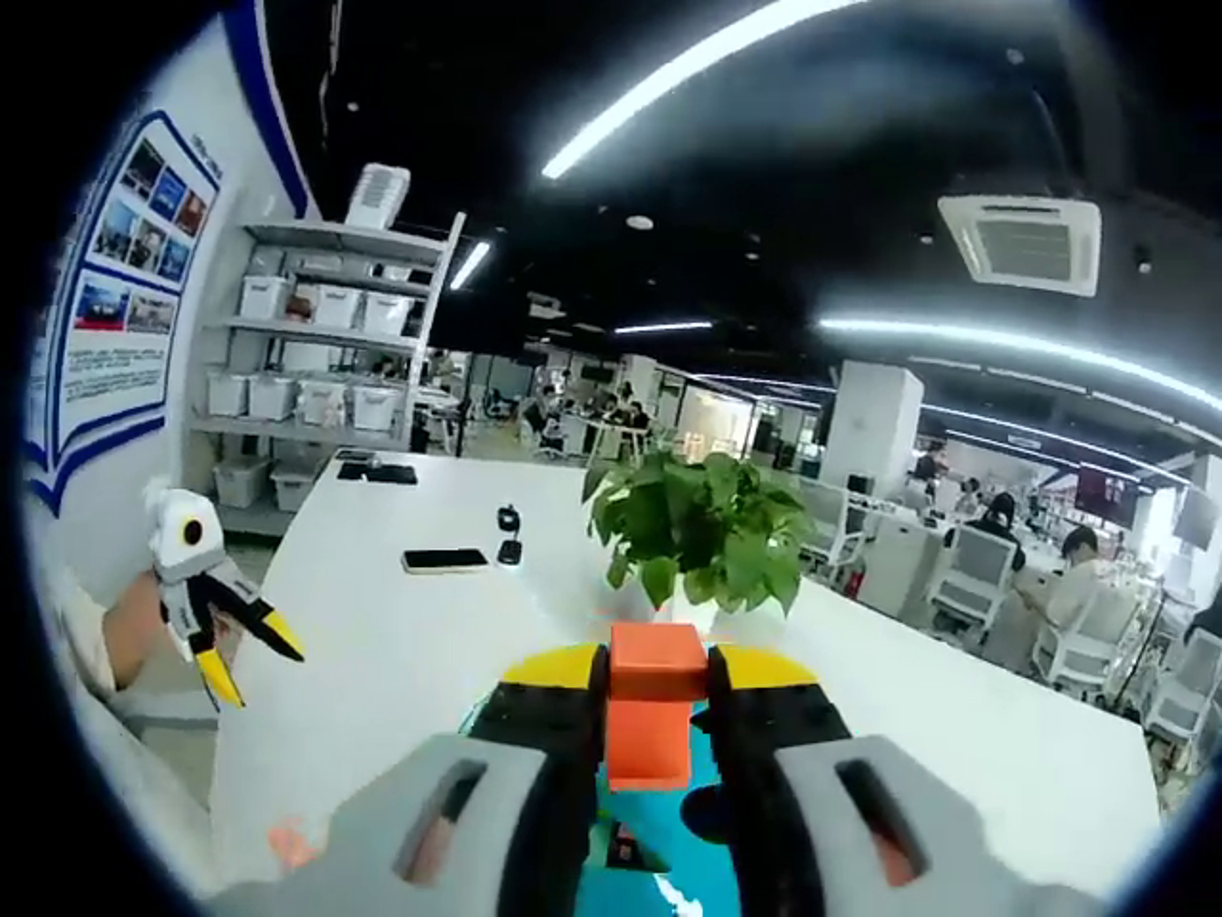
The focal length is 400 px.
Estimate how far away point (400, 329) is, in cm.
190.7
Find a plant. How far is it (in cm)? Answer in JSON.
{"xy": [697, 526], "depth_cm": 53.5}
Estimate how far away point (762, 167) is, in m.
1.894
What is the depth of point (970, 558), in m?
1.787
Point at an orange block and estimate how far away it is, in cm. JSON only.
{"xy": [655, 707], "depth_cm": 12.1}
